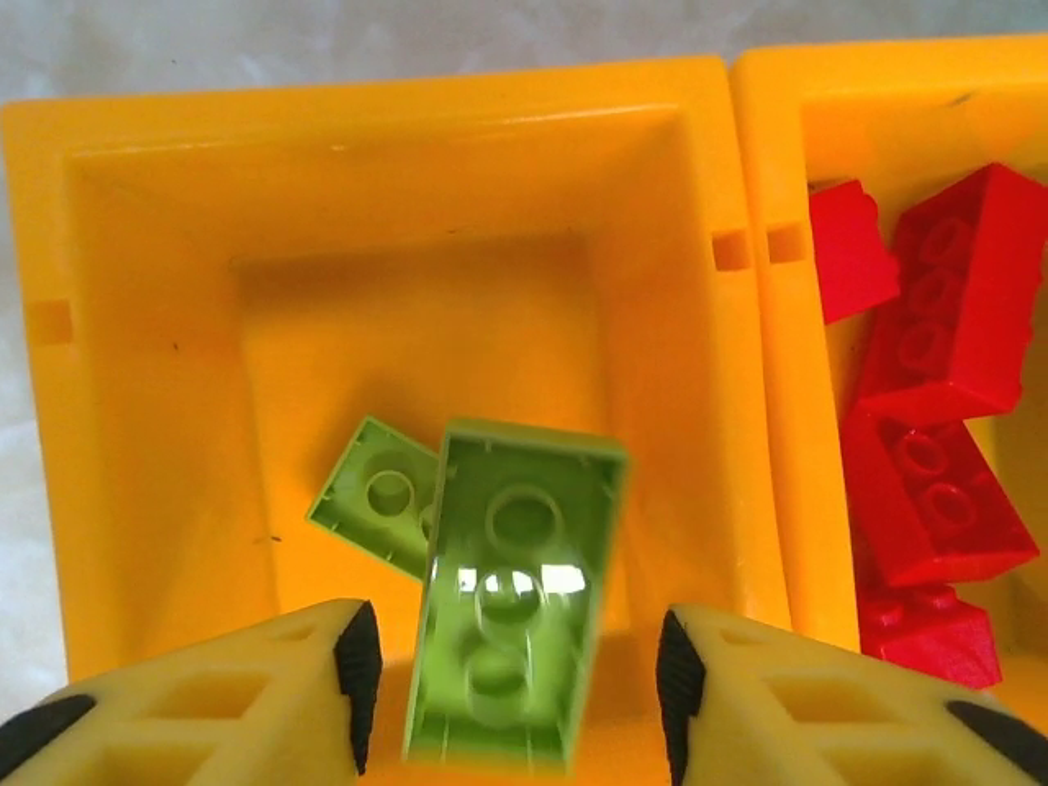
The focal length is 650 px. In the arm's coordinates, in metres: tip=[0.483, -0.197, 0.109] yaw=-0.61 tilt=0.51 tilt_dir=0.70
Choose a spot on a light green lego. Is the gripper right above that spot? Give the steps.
Light green lego: pixel (516, 573)
Going straight down, the gripper lands at: (500, 592)
Offset right in the image ~ 0.004 m
Offset up in the image ~ 0.004 m
Image right, in the arm's axes = (cos(yaw), sin(yaw)) = (cos(-0.61), sin(-0.61)) = (0.820, -0.573)
Image up, in the arm's axes = (-sin(yaw), cos(yaw)) = (0.573, 0.820)
Move = offset right * image right + offset up * image up = 0.004 * (0.820, -0.573) + 0.004 * (0.573, 0.820) = (0.006, 0.001) m
Goal = tip + move = (0.483, -0.197) + (0.006, 0.001) = (0.489, -0.196) m
Distance to move = sqrt(0.006**2 + 0.001**2) = 0.006 m
Lined up (within 0.02 m)? 0.006 < 0.02, so yes
